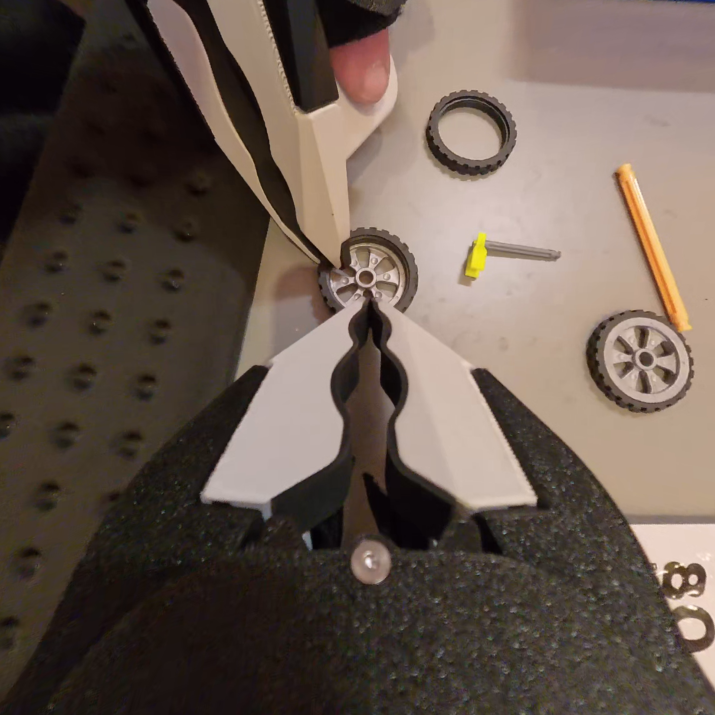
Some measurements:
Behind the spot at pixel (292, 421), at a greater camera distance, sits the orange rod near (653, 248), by 7.7 cm.
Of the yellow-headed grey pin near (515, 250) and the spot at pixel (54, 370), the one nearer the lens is the spot at pixel (54, 370).
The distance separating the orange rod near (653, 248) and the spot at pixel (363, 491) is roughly 17.7 cm.
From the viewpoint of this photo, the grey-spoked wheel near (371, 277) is 16.0 cm away.
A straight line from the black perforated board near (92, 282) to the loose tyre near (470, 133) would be 18.8 cm long.
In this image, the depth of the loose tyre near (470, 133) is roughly 17.2 cm.
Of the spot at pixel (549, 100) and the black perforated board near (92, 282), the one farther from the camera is the spot at pixel (549, 100).
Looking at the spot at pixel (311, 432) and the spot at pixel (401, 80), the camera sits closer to the spot at pixel (311, 432).
